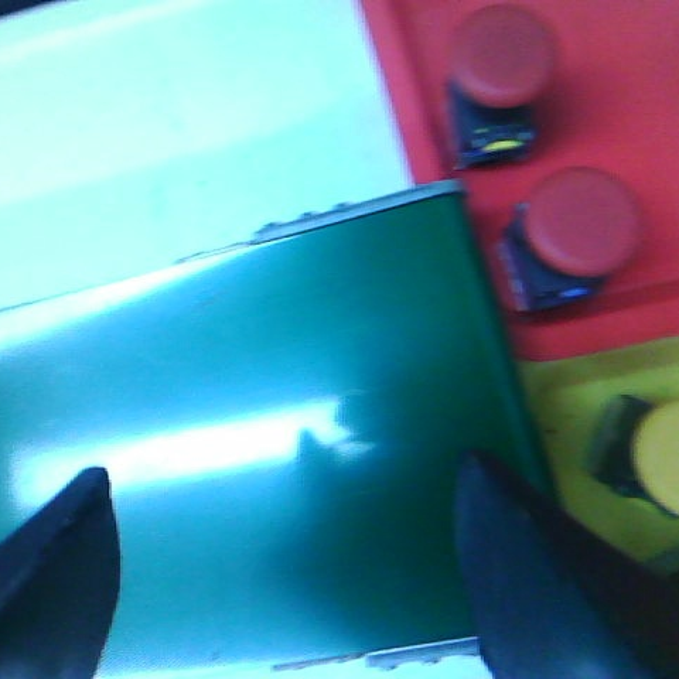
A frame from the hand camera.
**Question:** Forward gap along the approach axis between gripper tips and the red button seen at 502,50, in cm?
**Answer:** Around 16.8 centimeters forward.

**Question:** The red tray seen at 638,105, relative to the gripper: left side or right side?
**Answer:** Right, no doubt.

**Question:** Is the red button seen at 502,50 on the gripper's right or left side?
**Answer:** The red button seen at 502,50? right.

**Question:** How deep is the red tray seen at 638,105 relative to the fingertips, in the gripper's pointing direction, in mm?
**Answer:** 229 millimeters or so.

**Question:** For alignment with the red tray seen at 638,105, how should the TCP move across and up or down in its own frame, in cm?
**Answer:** You'd move 15.6 centimeters right and 5.2 centimeters up.

